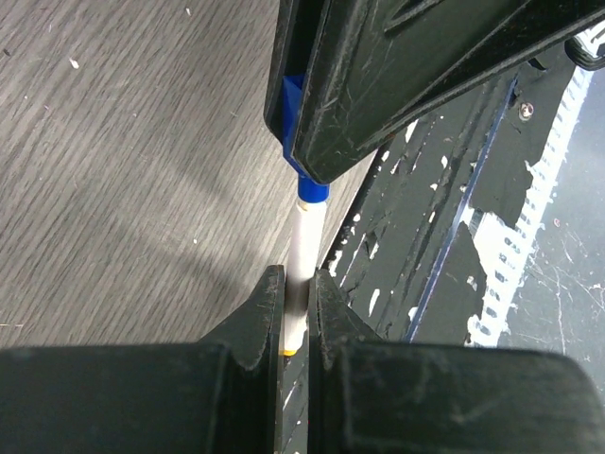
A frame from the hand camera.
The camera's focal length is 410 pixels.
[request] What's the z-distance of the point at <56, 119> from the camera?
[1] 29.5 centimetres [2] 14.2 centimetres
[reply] [2] 14.2 centimetres
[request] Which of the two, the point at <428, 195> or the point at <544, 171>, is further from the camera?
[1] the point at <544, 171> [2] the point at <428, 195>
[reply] [1] the point at <544, 171>
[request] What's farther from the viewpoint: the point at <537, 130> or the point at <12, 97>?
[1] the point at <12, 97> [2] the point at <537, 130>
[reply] [2] the point at <537, 130>
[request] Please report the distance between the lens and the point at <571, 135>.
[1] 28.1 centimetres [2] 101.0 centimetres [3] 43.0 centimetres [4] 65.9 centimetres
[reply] [1] 28.1 centimetres
